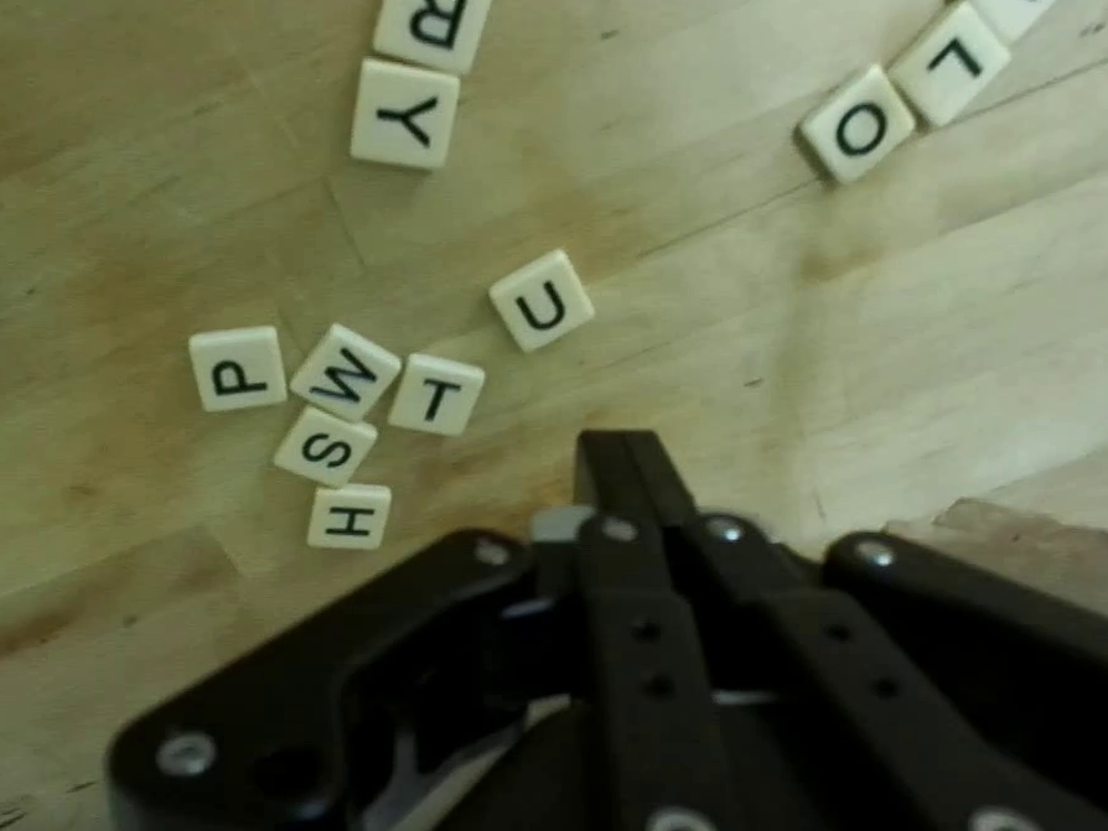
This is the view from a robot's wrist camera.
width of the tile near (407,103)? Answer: approximately 0.7 inches
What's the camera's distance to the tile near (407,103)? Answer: approximately 6.8 inches
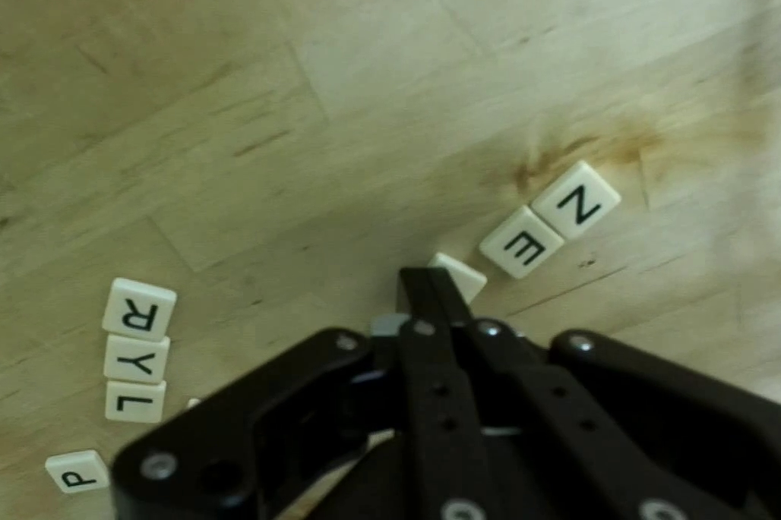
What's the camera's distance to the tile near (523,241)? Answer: approximately 6.6 inches
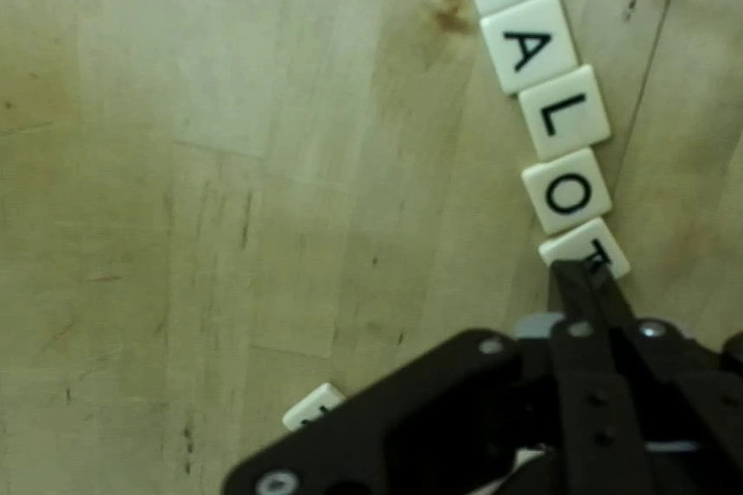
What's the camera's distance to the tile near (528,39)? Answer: approximately 5.9 inches
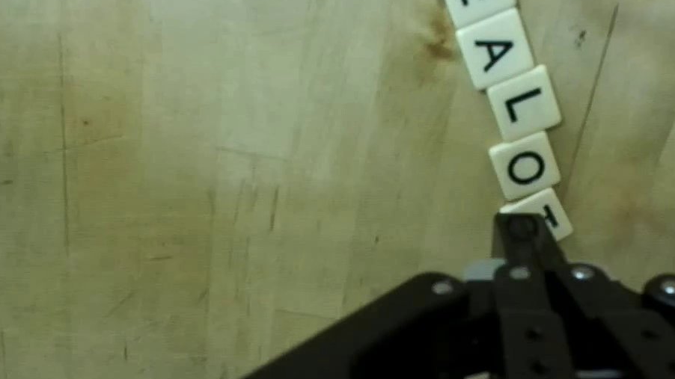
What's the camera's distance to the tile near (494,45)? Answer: approximately 6.3 inches
